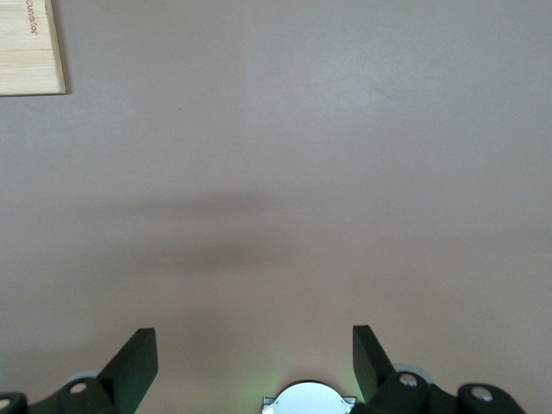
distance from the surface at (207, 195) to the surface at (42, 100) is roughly 0.316 meters
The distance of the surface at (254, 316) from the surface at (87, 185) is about 0.386 meters.
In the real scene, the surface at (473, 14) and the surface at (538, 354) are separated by 0.622 meters, point to point.
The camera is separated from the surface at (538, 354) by 0.631 meters.
